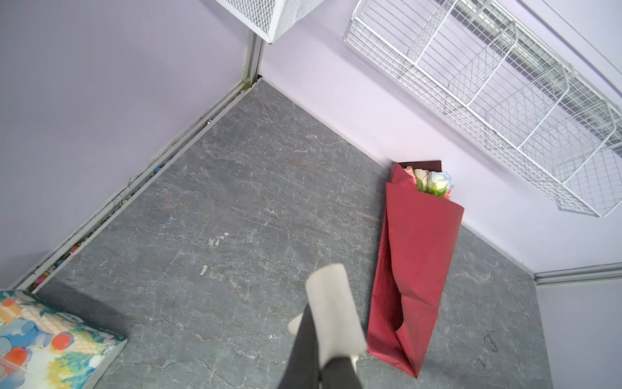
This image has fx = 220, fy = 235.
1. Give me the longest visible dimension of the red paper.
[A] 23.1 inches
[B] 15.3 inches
[B] 15.3 inches
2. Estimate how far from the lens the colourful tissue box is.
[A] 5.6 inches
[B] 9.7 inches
[B] 9.7 inches
